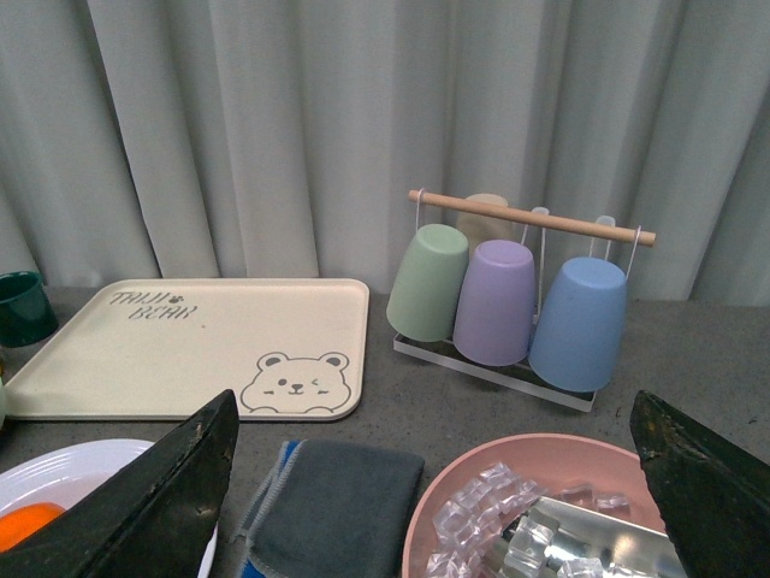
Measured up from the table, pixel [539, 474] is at 7.3 centimeters.
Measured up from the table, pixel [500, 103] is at 26.5 centimeters.
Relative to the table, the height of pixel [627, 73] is 29.9 centimeters.
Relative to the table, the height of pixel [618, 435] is 0.0 centimeters.
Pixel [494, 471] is 8.3 centimeters above the table.
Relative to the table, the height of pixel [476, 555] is 6.5 centimeters.
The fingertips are 28.3 centimeters off the table.
